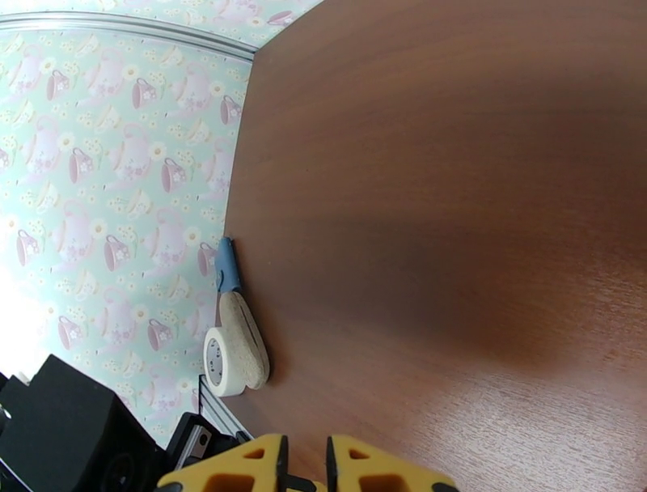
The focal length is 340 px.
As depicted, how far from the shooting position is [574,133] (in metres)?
0.159

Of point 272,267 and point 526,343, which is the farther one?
point 272,267

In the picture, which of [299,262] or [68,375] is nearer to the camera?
[68,375]

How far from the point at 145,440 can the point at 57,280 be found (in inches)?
23.24

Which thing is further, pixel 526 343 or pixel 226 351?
pixel 226 351

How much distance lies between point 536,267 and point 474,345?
0.240 ft

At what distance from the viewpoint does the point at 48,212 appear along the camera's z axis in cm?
46.9

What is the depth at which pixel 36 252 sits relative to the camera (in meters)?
0.464

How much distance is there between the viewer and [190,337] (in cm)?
68.1

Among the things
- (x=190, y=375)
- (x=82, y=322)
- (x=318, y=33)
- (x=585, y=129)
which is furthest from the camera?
(x=190, y=375)

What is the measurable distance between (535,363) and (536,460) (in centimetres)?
7.3

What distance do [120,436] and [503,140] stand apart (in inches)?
10.76

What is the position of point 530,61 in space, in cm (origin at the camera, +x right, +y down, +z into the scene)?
(16.4, -15.9, 17.7)

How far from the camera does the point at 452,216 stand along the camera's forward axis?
24.7 cm

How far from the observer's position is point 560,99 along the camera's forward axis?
0.163m

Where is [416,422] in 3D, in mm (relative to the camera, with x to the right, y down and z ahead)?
(85, 129, 259)

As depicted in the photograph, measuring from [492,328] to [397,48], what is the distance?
28.5cm

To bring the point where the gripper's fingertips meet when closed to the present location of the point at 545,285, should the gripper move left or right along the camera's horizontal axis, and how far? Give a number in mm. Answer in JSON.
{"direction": "right", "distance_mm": 147}

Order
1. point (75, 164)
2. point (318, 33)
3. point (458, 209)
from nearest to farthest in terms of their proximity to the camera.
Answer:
point (458, 209) < point (318, 33) < point (75, 164)

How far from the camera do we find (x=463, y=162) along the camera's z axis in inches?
9.32

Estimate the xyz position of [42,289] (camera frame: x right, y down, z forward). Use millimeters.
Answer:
(-517, 37, 478)

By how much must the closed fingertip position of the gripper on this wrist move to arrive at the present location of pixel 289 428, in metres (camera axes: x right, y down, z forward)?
(-0.036, 0.158, 0.320)

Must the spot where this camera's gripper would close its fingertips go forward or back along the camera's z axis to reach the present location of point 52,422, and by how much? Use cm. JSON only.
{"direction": "back", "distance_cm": 2.9}

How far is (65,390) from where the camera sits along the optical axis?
2.70 inches

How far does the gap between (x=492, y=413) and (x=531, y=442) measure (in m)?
0.041

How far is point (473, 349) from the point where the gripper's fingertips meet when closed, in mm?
175

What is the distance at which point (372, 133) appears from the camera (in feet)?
1.055
